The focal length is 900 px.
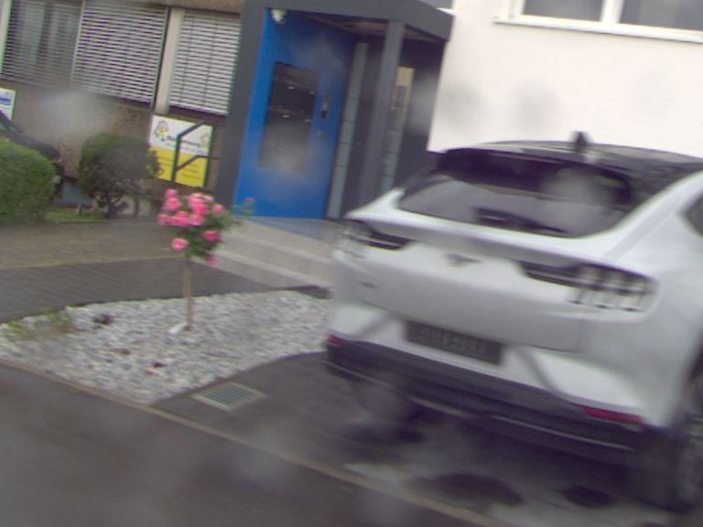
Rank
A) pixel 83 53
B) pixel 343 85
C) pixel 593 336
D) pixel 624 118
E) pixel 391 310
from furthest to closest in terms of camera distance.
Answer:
pixel 83 53, pixel 343 85, pixel 624 118, pixel 391 310, pixel 593 336

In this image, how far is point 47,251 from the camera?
9.98 metres

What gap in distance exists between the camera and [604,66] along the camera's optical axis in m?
8.71

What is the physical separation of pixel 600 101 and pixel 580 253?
223 inches

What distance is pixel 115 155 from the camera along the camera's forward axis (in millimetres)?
13295

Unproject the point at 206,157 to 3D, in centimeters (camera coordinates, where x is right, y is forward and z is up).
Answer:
(-234, 1544, 171)

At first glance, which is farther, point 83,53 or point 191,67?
point 83,53

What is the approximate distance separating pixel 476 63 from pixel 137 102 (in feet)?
28.8

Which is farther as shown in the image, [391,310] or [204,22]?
[204,22]

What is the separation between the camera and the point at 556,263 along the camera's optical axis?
3562 millimetres

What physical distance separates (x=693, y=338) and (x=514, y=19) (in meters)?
6.73

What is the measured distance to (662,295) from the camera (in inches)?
139

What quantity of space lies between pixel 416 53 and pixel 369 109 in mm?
934

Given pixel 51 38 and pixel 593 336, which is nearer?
pixel 593 336

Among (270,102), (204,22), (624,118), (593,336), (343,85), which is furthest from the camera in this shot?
(204,22)

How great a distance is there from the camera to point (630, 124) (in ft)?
28.1

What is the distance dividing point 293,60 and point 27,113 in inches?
374

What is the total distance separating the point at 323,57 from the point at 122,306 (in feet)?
16.3

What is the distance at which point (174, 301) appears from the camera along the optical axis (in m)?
7.58

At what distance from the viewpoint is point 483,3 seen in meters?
9.56

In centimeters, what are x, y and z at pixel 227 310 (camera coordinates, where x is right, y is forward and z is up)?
(-95, 749, -35)

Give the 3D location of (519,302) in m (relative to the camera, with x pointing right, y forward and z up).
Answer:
(0.68, 3.63, -0.15)

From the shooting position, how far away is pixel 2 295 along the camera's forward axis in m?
7.68
